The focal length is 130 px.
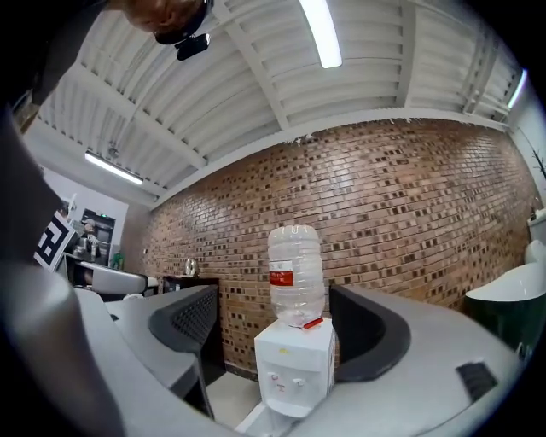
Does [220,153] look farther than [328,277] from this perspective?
Yes

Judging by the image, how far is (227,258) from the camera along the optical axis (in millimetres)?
1220

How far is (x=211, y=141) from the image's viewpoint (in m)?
1.700

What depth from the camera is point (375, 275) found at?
721 millimetres

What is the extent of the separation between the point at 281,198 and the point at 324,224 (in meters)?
0.451

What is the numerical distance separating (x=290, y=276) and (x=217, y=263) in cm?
104.0

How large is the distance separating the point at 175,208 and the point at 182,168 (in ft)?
2.699

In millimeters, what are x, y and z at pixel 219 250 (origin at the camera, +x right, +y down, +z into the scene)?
(-578, 320, 1284)

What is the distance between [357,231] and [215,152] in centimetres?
229.0

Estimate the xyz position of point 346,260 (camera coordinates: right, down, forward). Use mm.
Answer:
(519, 290, 830)

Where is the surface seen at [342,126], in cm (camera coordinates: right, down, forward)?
(76.3, -104.7, 115.5)

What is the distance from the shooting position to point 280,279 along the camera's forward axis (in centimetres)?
49.1

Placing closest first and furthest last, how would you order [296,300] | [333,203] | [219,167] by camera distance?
[296,300] → [333,203] → [219,167]

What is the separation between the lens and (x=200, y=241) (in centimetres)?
144.2

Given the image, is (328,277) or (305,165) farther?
(305,165)

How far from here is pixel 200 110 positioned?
47.81 inches

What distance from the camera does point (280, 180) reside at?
1.239m

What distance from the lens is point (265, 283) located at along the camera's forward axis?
1006 mm

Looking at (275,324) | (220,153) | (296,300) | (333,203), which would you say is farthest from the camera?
(220,153)

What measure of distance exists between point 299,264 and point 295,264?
0.055 ft

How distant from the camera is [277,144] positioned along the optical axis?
1.414 metres

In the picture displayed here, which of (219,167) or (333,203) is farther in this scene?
(219,167)

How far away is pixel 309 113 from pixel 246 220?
1642mm
